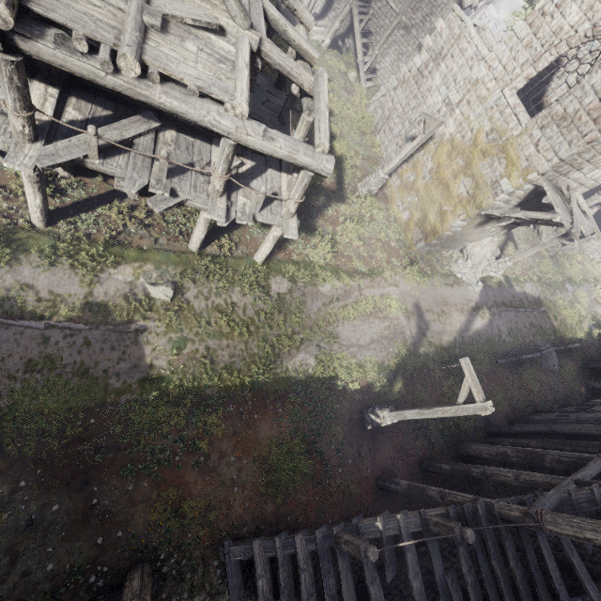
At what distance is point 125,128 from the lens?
7.95m

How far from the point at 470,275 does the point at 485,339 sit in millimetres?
4052

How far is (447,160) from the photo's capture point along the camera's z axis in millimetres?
15109

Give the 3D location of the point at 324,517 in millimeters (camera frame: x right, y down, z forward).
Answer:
(759, 6890, 9523)

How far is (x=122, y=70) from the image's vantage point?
5934 millimetres

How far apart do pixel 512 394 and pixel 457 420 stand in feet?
17.4

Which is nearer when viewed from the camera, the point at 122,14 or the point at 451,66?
the point at 122,14

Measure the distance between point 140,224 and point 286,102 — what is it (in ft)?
23.0

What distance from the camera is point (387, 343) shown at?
13.6 m

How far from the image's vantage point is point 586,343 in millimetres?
22016

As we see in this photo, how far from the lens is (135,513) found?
7414mm

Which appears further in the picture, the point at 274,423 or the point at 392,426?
the point at 392,426

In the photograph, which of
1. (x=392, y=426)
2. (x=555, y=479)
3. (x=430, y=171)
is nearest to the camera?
(x=555, y=479)

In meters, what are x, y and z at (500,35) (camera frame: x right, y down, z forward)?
(32.17, -42.57, 48.22)

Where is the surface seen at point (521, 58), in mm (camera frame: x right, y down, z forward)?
(9084, -9933, 12344)

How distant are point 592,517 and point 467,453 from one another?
618 centimetres

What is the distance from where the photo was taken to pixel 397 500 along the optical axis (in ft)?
36.0

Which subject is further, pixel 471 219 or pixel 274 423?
pixel 471 219

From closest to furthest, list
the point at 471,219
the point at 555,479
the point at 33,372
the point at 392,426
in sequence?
the point at 33,372
the point at 555,479
the point at 392,426
the point at 471,219

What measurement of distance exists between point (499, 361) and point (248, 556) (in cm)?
1583

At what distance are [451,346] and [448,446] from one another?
4935mm

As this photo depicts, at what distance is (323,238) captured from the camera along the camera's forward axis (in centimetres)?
1484

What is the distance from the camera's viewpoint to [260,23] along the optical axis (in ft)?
26.1
